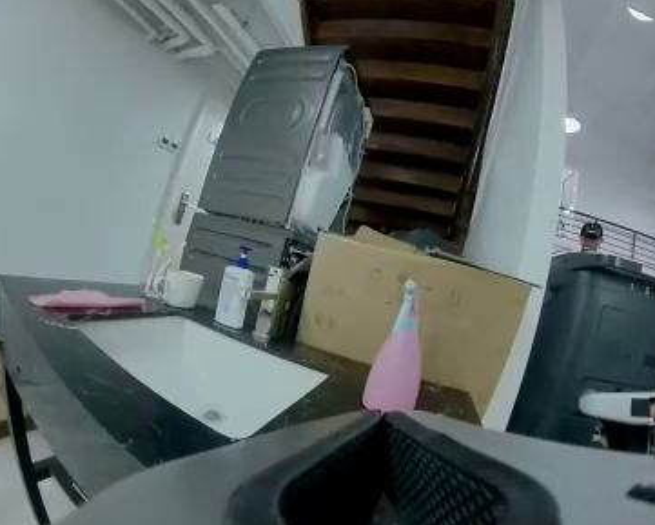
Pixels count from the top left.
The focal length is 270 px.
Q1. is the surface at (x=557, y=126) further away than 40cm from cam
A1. yes

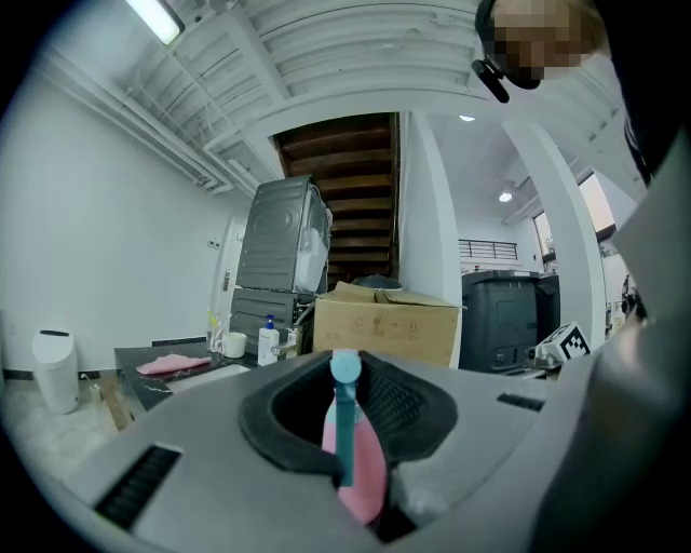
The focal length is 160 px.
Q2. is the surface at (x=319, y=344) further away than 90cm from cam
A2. no

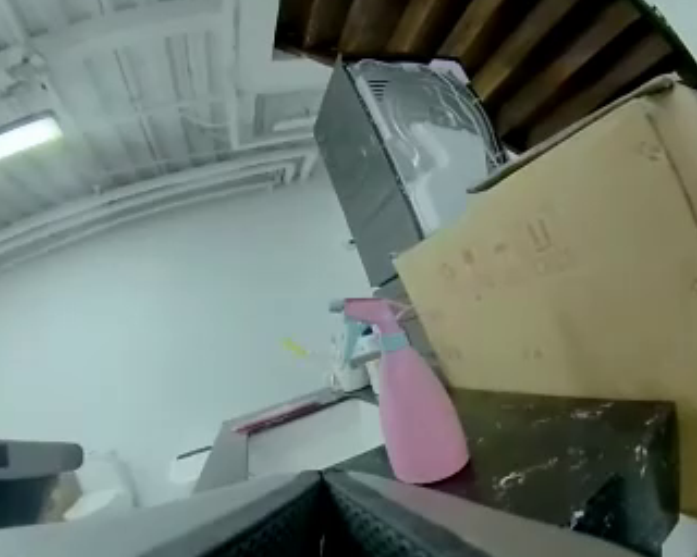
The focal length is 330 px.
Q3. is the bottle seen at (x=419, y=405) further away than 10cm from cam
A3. yes

